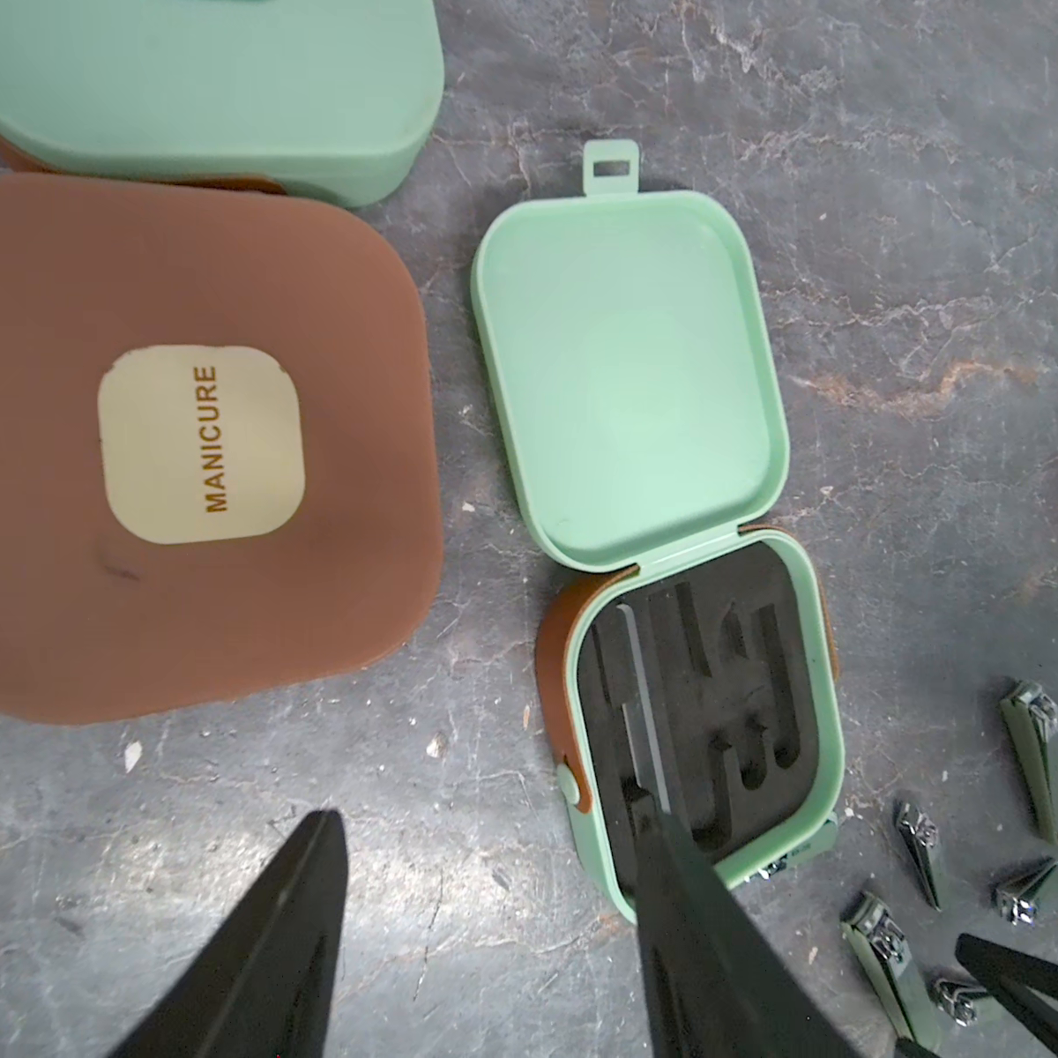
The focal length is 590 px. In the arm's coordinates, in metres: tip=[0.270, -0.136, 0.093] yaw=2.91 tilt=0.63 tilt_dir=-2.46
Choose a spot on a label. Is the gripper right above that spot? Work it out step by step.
Label: at (198, 409)
Spot straight below the gripper: (368, 705)
Gap right in the picture ≈ -0.044 m
Gap up in the picture ≈ 0.073 m
Picture right, in the arm's axes = (cos(yaw), sin(yaw)) = (cos(2.91), sin(2.91)) = (-0.973, 0.230)
Picture up, in the arm's axes = (-sin(yaw), cos(yaw)) = (-0.230, -0.973)
Move = gap right · picture right + gap up · picture up = -0.044 · (-0.973, 0.230) + 0.073 · (-0.230, -0.973) = (0.026, -0.081) m
Target = tip + move = (0.270, -0.136) + (0.026, -0.081) = (0.296, -0.217) m
Distance to move = √(0.026² + (-0.081)²) = 0.085 m
Lined up (within 0.02 m)? 0.085 ≥ 0.02, so no
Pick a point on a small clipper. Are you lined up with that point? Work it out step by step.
Small clipper: at (1027, 707)
Spot straight below the gripper: (368, 705)
Gap right in the picture ≈ 0.311 m
Gap up in the picture ≈ -0.034 m
Picture right, in the arm's axes = (cos(yaw), sin(yaw)) = (cos(2.91), sin(2.91)) = (-0.973, 0.230)
Picture up, in the arm's axes = (-sin(yaw), cos(yaw)) = (-0.230, -0.973)
Move = gap right · picture right + gap up · picture up = 0.311 · (-0.973, 0.230) + (-0.034) · (-0.230, -0.973) = (-0.295, 0.105) m
Target = tip + move = (0.270, -0.136) + (-0.295, 0.105) = (-0.025, -0.031) m
Distance to move = √((-0.295)² + 0.105²) = 0.313 m
Lined up (within 0.02 m)? 0.313 ≥ 0.02, so no
